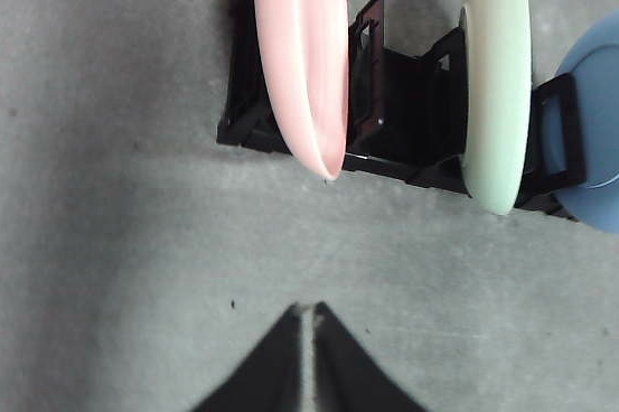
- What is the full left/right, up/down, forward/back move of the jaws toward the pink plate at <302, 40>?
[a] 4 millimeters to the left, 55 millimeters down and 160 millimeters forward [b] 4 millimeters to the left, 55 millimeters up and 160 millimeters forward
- b
